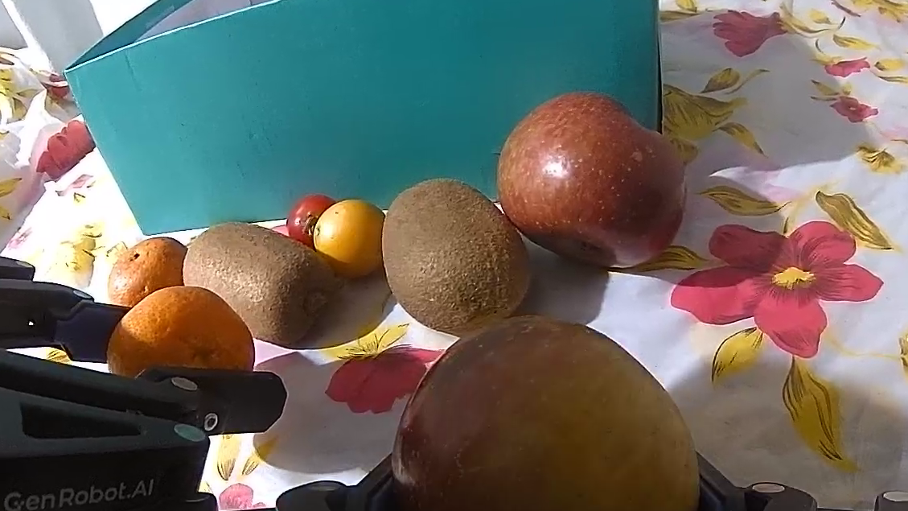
Does the width of the large dark brownish apple at x=587, y=183 exceed 4.6 centimetres? Return a boolean.
true

Depth to the large dark brownish apple at x=587, y=183, please. No need to be exact. Write numbers in words.
nineteen centimetres

Find the depth of the box. No need to be exact. Write numbers in words.
twenty-one centimetres

